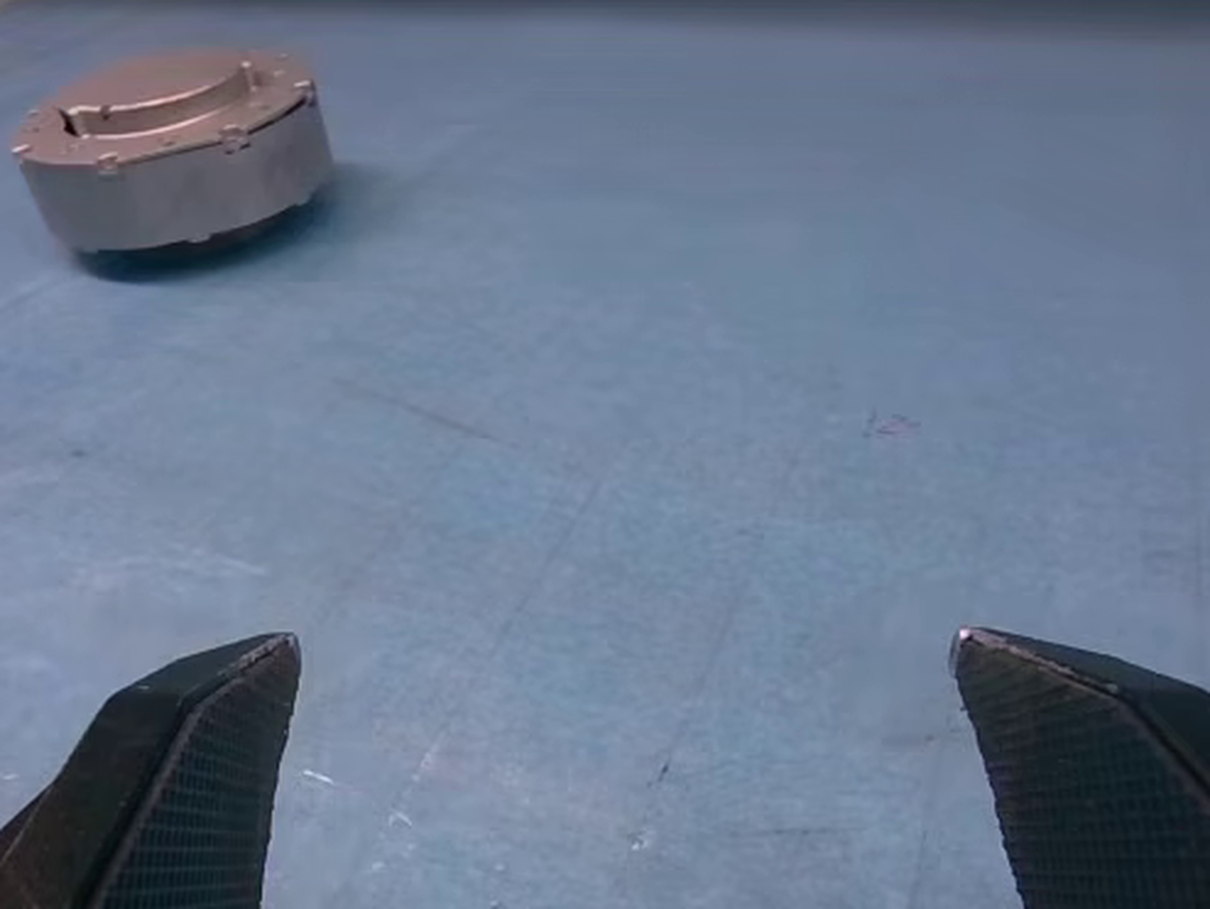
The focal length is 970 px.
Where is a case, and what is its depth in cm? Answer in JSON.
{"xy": [180, 153], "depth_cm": 27.4}
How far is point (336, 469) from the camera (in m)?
0.217
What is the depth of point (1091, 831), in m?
0.078
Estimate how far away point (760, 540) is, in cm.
18.8
